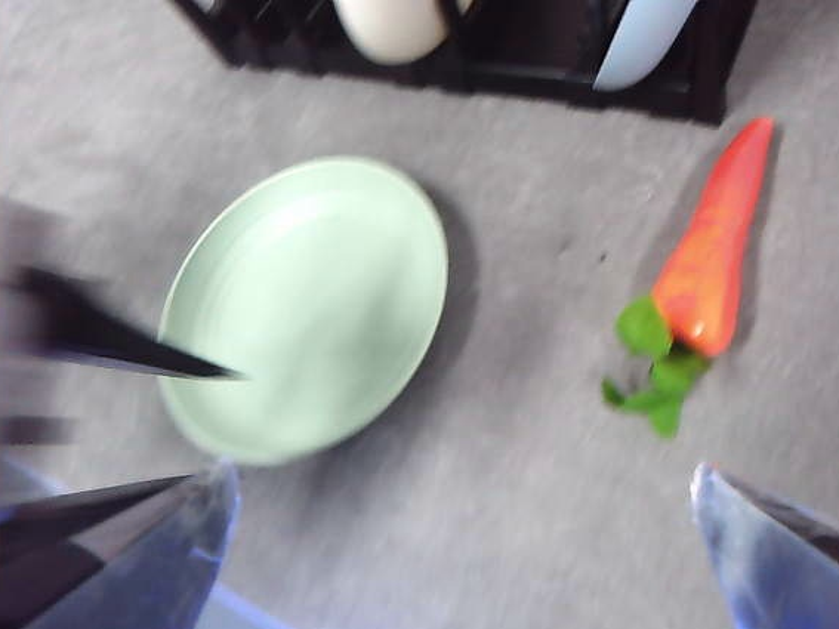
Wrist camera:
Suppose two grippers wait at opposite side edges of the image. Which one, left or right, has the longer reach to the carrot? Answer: left
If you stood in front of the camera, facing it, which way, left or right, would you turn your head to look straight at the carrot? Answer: left
